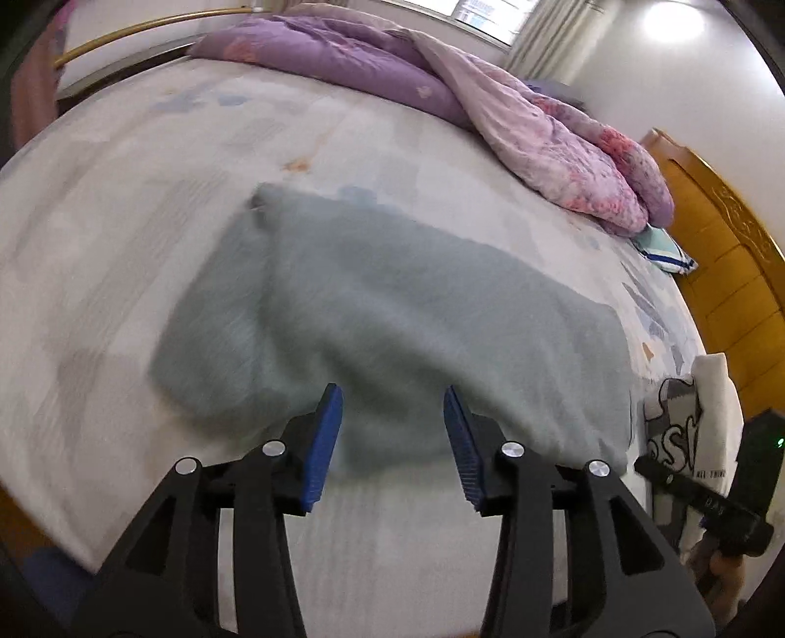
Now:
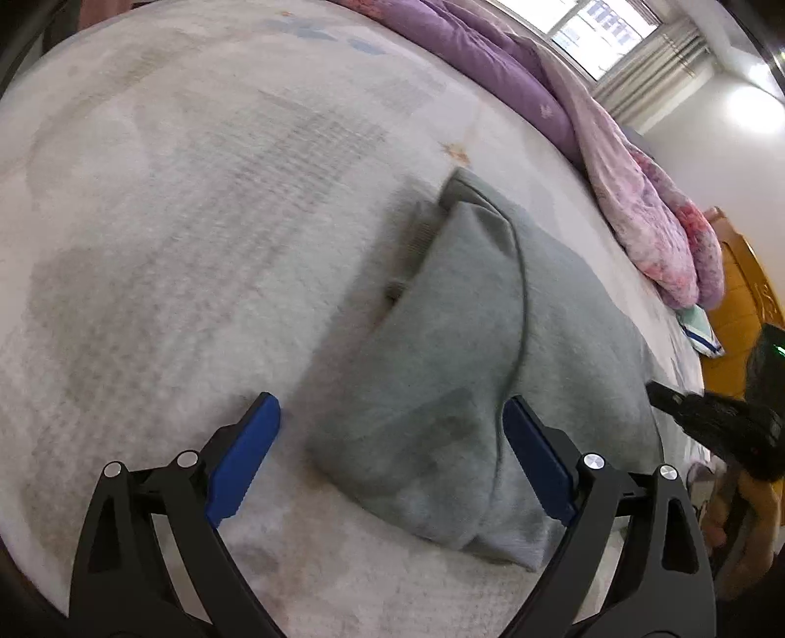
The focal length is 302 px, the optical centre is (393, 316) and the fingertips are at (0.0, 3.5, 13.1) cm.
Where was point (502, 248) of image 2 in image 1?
[261, 230]
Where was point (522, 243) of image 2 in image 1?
[282, 219]
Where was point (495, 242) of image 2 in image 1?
[261, 227]
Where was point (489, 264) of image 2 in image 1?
[244, 246]
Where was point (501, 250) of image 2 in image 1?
[259, 232]
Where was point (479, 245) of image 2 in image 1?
[240, 237]
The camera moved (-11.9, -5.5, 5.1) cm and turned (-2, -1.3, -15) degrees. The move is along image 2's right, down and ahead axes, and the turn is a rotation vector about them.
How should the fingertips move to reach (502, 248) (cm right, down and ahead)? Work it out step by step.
Same point in image 1: (261, 230)
Lens distortion: too large to triangulate
Depth by eye ≈ 13.9 cm
Right of the camera ≈ 5.3 cm
Down from the camera ≈ -3.4 cm
From the fingertips = (right, down, depth) - fingertips = (5.3, -3.4, 13.9) - (0.0, 3.5, 13.1) = (5.3, -6.9, 0.8) cm
Between the fingers? no
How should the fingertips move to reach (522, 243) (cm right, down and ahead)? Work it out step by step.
Same point in image 1: (282, 219)
Lens distortion: too large to triangulate
Depth by eye ≈ 14.2 cm
Right of the camera ≈ 6.7 cm
Down from the camera ≈ -3.8 cm
From the fingertips = (right, down, depth) - fingertips = (6.7, -3.8, 14.2) - (0.0, 3.5, 13.1) = (6.7, -7.3, 1.1) cm
Between the fingers? no
